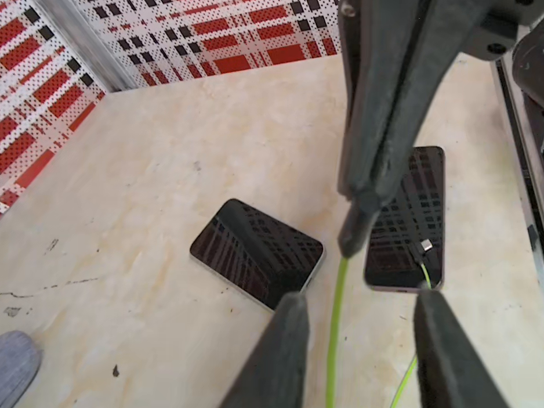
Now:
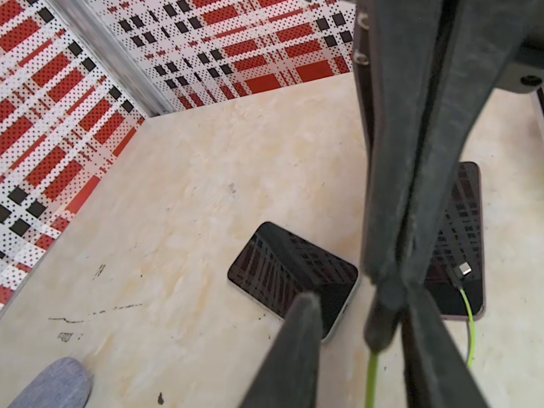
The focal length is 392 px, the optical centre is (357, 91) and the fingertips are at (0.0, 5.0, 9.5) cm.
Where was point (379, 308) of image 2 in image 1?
[355, 213]
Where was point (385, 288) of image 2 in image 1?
[362, 199]
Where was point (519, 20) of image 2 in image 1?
out of view
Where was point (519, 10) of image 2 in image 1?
out of view
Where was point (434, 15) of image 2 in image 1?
out of view
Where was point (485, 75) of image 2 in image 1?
[461, 27]
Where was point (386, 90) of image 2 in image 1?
[375, 31]
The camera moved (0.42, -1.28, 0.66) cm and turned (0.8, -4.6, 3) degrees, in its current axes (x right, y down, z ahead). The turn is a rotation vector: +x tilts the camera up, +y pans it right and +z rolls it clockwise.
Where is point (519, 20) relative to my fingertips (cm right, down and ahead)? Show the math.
Same point in image 1: out of view, so can't triangulate
Depth by eye ≈ 9.5 cm
Right of the camera = (x − centre x) × depth ÷ focal length = (519 − 357) × 9.5 ÷ 392 = 3.9 cm
Down from the camera = (y − centre y) × depth ÷ focal length = (20 − 91) × 9.5 ÷ 392 = -1.7 cm
Offset = (right, down, depth) − fingertips = (3.9, -1.7, 9.5) − (0.0, 5.0, 9.5) = (3.9, -6.7, 0.0) cm
Between the fingers? no
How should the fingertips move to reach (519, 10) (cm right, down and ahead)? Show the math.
Same point in image 1: out of view, so can't triangulate
Depth by eye ≈ 9.5 cm
Right of the camera ≈ 3.9 cm
Down from the camera ≈ -1.8 cm
Offset = (right, down, depth) − fingertips = (3.9, -1.8, 9.5) − (0.0, 5.0, 9.5) = (3.9, -6.8, 0.0) cm
Between the fingers? no
